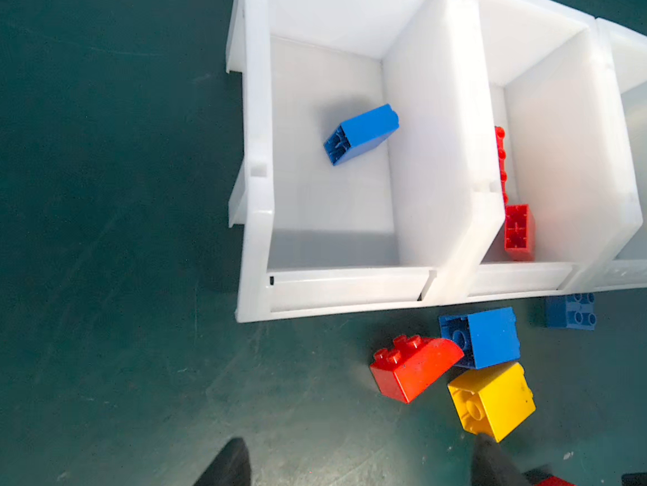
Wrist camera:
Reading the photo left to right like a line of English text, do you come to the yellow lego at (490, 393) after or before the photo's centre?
after
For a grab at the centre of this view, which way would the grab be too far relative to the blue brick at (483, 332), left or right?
left
